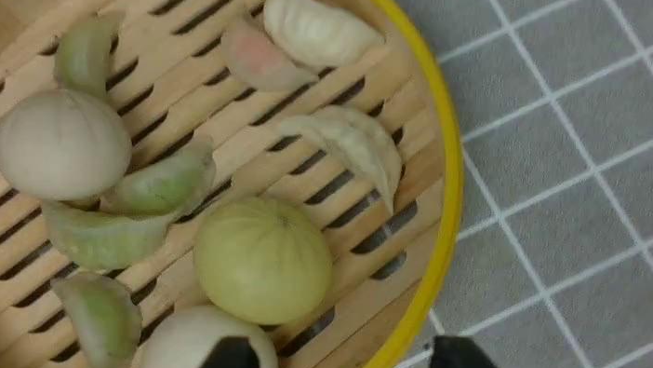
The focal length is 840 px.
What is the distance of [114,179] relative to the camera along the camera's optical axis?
0.344m

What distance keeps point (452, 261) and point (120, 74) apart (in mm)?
169

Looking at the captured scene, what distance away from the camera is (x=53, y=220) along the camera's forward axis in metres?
0.339

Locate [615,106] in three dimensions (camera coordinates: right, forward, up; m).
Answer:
(0.130, 0.379, 0.035)

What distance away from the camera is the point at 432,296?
1.020 feet

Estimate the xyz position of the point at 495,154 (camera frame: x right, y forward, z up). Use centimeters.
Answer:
(7.6, 37.5, 1.3)

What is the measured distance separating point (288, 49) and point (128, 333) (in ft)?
0.447

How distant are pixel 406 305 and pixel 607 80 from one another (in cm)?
14.3

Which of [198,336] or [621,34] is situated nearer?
[198,336]

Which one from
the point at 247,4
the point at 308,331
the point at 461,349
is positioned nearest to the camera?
the point at 461,349

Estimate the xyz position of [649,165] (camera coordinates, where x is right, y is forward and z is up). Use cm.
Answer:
(14.3, 37.2, 0.8)

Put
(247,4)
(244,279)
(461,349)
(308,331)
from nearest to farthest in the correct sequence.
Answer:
(461,349) → (244,279) → (308,331) → (247,4)

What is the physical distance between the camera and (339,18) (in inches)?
13.93

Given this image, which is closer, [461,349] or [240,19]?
[461,349]

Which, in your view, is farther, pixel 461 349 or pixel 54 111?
pixel 54 111

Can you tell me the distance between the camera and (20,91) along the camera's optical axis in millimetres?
377

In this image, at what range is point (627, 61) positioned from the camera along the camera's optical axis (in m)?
0.384

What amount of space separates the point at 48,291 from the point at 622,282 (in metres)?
0.243

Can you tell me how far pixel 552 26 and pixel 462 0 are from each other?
0.141 feet

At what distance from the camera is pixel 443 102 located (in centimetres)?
33.1

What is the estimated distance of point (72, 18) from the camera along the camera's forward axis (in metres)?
0.383

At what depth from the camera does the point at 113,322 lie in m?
0.329

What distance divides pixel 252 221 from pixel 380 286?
0.202ft
